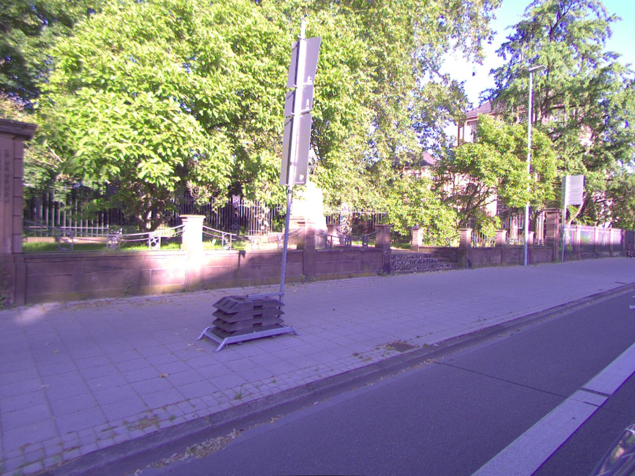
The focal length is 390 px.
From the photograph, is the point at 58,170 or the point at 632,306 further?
the point at 632,306

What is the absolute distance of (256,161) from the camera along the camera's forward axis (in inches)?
323

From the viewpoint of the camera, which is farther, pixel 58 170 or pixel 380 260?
pixel 380 260

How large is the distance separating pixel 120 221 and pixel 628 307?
595 inches

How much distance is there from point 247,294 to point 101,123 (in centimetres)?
377

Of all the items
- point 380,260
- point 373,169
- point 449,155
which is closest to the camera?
point 380,260

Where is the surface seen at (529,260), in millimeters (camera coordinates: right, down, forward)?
(9583, 951, 17700)

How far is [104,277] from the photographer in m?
6.91

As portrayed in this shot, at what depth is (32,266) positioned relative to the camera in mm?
6275

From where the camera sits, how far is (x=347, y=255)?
1077cm

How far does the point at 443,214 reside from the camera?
59.9 ft

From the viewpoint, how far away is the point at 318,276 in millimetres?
10136

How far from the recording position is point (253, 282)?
350 inches

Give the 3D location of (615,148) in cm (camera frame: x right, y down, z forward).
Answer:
(1969, -571, 2574)

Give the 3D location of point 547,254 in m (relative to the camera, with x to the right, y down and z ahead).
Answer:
(11.79, 0.81, 20.03)

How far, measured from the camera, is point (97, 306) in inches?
245

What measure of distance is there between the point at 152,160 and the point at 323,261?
526 centimetres

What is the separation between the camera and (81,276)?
6688 mm

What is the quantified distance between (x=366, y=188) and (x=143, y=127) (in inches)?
1213

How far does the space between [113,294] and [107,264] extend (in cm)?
52

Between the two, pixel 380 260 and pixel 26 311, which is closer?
pixel 26 311

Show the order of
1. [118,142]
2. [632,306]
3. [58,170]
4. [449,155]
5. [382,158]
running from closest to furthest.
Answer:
[118,142] → [58,170] → [632,306] → [449,155] → [382,158]

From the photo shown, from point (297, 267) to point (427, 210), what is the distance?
11110 mm
